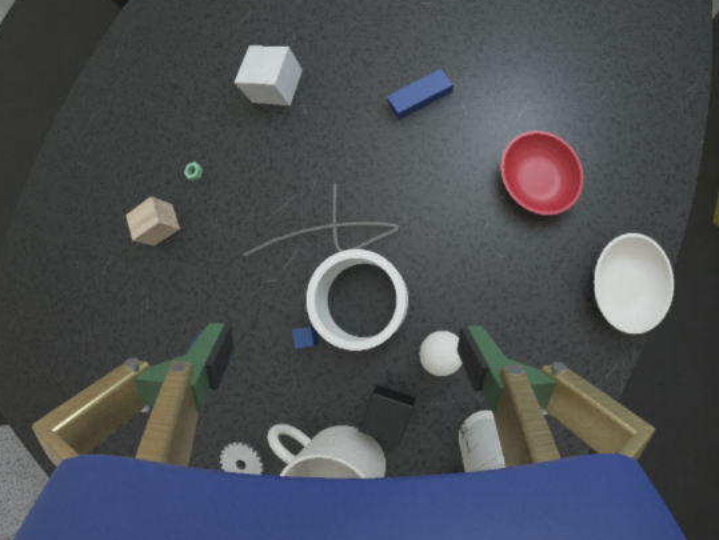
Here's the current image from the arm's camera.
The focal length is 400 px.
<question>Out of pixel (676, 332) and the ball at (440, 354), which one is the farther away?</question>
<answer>pixel (676, 332)</answer>
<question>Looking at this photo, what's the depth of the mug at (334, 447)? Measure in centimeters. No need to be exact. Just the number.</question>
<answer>33</answer>
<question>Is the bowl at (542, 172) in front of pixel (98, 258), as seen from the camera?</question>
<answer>Yes.</answer>
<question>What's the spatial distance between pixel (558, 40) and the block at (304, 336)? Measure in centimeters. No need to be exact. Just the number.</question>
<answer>46</answer>
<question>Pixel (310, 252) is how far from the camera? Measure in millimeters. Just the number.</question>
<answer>417</answer>
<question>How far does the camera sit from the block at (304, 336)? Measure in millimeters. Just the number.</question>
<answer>389</answer>
